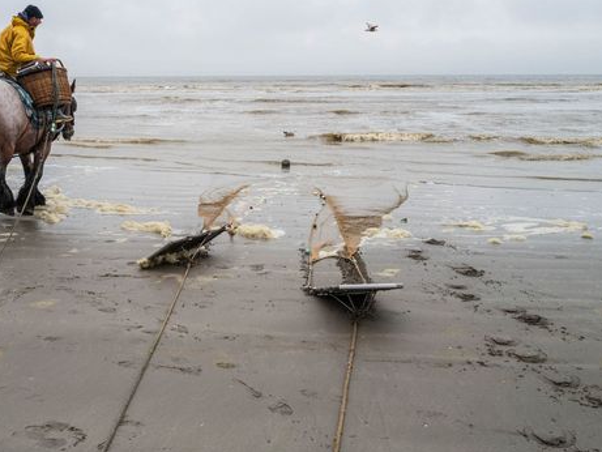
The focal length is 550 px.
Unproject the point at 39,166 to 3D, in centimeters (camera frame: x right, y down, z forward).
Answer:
(-365, -83, 741)

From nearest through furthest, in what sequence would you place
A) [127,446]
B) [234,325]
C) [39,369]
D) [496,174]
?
[127,446] → [39,369] → [234,325] → [496,174]

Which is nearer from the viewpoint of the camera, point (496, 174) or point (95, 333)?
point (95, 333)

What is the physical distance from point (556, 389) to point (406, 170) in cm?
828

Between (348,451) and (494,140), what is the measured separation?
49.8 ft

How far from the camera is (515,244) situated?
6.25 meters

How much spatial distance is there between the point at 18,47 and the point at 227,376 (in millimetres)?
5673

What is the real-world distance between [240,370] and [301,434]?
0.71 m

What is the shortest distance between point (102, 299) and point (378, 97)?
4167 cm

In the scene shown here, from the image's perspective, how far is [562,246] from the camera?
624 centimetres

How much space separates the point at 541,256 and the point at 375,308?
242 cm

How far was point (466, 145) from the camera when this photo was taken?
15368mm

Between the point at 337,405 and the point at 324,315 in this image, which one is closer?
the point at 337,405

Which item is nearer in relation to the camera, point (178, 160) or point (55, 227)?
point (55, 227)

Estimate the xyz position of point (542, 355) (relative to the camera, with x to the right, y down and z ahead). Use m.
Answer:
(1.58, 0.86, 3.76)

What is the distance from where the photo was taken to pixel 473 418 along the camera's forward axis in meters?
3.02

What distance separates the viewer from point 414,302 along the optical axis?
4560 mm

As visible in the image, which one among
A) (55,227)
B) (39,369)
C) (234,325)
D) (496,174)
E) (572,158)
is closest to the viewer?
(39,369)

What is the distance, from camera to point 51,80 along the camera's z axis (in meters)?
7.11

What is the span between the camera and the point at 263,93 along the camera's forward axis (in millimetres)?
52128

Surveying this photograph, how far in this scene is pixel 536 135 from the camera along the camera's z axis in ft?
59.2

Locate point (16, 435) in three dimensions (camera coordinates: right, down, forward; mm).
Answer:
(-1439, 1061, 2629)

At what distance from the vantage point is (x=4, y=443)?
8.44ft
